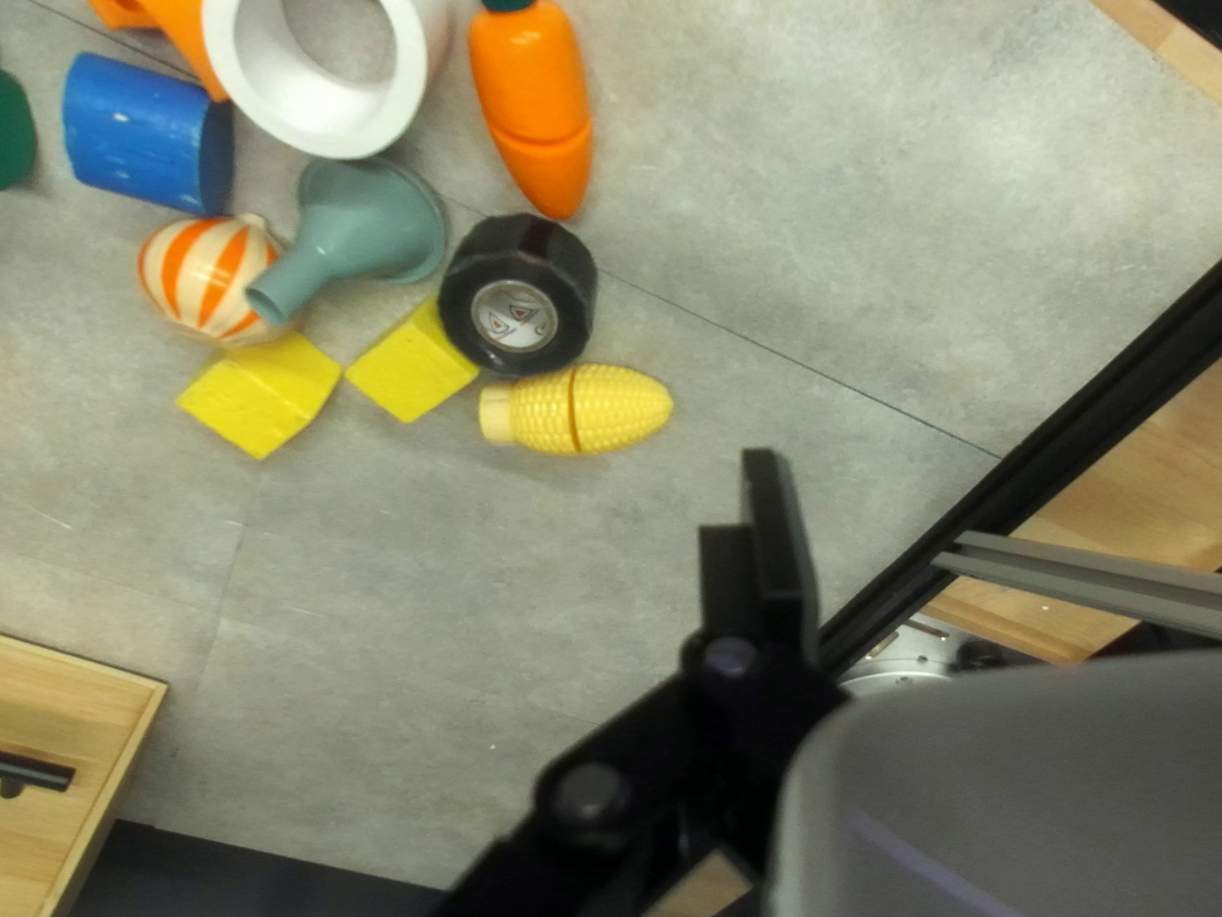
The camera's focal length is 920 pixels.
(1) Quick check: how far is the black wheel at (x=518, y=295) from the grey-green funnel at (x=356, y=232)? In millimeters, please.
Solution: around 59 millimeters
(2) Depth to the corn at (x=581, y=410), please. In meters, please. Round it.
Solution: around 0.36 meters
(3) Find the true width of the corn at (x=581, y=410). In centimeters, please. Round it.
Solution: around 4 centimeters
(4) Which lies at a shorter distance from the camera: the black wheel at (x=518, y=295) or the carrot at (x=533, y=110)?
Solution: the carrot
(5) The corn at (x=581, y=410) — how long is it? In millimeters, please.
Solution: around 79 millimeters
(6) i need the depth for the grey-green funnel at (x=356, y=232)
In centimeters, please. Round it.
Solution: around 32 centimeters
